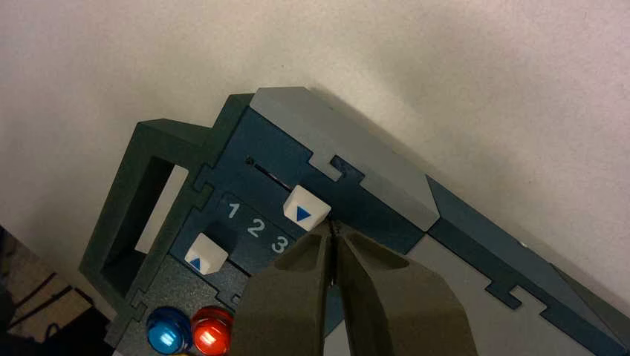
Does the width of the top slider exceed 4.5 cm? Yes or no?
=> no
